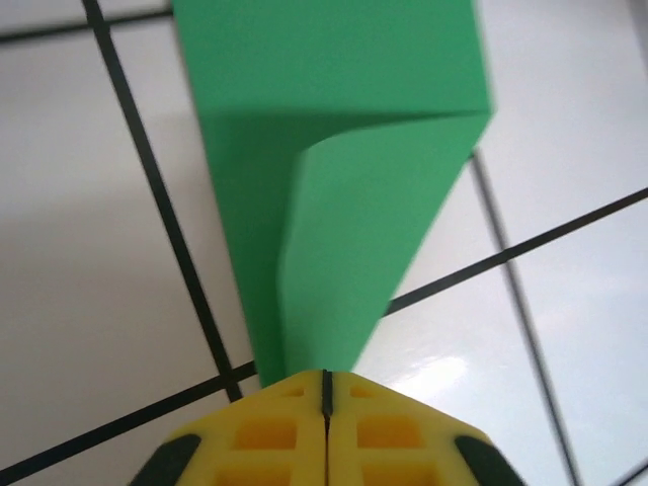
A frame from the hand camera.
point <17, 245> camera depth (inches):
3.8
dist point <206, 296> to point <513, 428> (inches):
4.5
distant one of point <513, 428>, point <119, 289>:
point <513, 428>
closest between point <626, 380> and point <206, 296>:
point <206, 296>
point <262, 30> z-depth (inches):
4.6
camera-to-point <535, 241> distance (inches):
5.7
